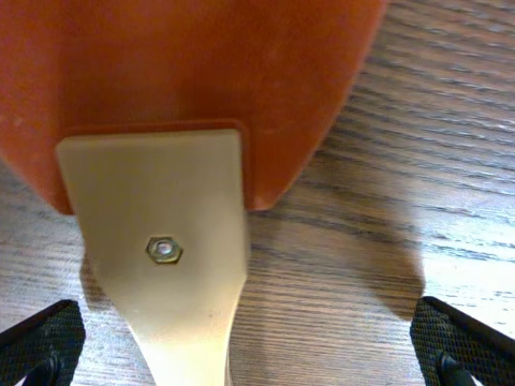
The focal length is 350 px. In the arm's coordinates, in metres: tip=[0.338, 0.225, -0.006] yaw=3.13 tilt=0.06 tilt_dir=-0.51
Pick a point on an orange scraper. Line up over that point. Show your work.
Orange scraper: at (155, 105)
Going straight down, the gripper lands at: (247, 304)
Gap right in the picture: about -0.017 m
Gap up in the picture: about 0.058 m
Picture right, in the arm's axes = (cos(yaw), sin(yaw)) = (cos(3.13), sin(3.13)) = (-1.000, 0.012)
Picture up, in the arm's axes = (-sin(yaw), cos(yaw)) = (-0.012, -1.000)
Move = gap right * picture right + gap up * picture up = -0.017 * (-1.000, 0.012) + 0.058 * (-0.012, -1.000) = (0.016, -0.058) m
Target = tip + move = (0.338, 0.225) + (0.016, -0.058) = (0.354, 0.167) m
Length of the move = sqrt(0.016^2 + (-0.058)^2) = 0.060 m
Lined up to begin with (within 0.02 m)? 0.060 >= 0.02, so no
